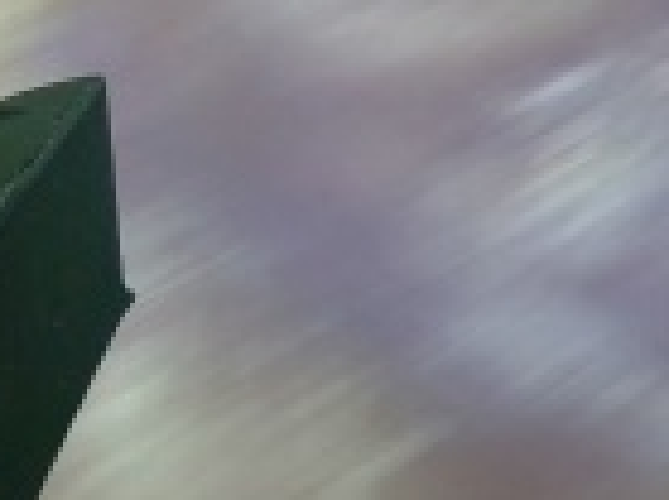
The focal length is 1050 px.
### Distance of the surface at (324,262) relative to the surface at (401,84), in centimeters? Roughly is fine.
Approximately 4 centimeters

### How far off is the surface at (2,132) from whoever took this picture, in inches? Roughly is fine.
Approximately 3 inches

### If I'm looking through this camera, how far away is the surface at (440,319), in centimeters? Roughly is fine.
Approximately 16 centimeters

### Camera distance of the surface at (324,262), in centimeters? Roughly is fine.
Approximately 17 centimeters

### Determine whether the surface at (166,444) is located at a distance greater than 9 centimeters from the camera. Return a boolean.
True

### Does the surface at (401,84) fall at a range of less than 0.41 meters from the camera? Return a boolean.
True

